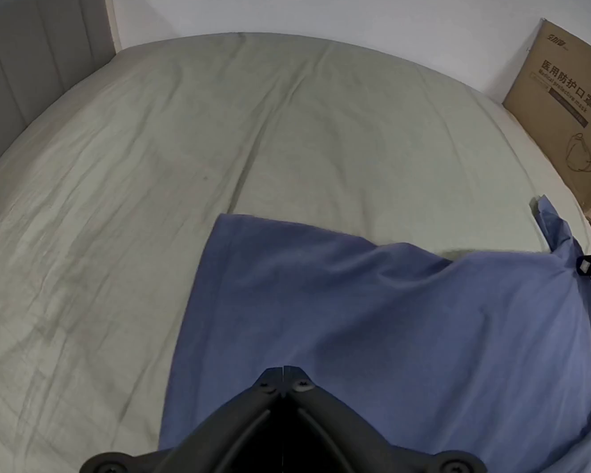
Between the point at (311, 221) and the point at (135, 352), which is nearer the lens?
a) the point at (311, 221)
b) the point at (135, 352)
b
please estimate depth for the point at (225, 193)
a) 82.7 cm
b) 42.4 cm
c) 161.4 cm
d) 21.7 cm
d
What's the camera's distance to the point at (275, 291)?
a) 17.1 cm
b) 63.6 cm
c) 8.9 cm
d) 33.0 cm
a
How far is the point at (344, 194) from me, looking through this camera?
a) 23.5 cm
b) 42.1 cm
a
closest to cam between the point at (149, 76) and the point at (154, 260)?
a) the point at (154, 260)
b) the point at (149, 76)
a
